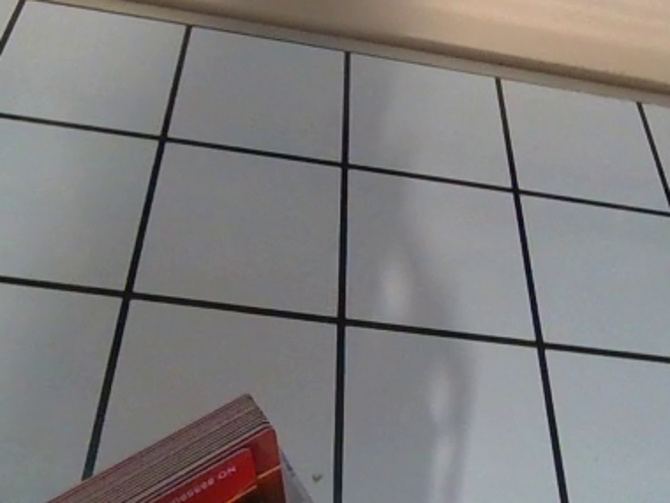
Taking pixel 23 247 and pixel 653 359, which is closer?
pixel 23 247

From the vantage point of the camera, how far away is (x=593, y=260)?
0.382m

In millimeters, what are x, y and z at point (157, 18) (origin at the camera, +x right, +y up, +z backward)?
(-110, 143, -434)

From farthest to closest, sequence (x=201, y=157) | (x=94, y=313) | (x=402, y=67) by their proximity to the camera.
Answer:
1. (x=402, y=67)
2. (x=201, y=157)
3. (x=94, y=313)

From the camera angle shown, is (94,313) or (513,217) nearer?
(94,313)

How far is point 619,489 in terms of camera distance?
305 millimetres

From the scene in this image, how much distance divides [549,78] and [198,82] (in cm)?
23.2

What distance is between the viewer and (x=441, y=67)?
0.455 metres

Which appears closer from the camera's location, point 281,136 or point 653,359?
point 653,359

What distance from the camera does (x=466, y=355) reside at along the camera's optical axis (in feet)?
1.087

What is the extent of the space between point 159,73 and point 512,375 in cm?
25.7

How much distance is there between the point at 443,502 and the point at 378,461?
3.2 centimetres

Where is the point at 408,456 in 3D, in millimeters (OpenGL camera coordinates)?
(31, -88, -296)

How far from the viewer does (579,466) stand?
0.307 meters

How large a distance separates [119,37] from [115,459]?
257mm

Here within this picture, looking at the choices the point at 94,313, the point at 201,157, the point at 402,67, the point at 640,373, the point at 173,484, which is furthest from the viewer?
the point at 402,67

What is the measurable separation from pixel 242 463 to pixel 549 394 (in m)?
0.177

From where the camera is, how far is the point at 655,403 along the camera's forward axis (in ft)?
1.099

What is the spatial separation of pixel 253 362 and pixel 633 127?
0.302m

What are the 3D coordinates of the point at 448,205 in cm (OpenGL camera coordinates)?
(6.2, 2.5, -38.6)

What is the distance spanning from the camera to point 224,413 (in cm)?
21.1

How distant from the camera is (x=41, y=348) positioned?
293mm

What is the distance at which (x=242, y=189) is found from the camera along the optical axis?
366 millimetres
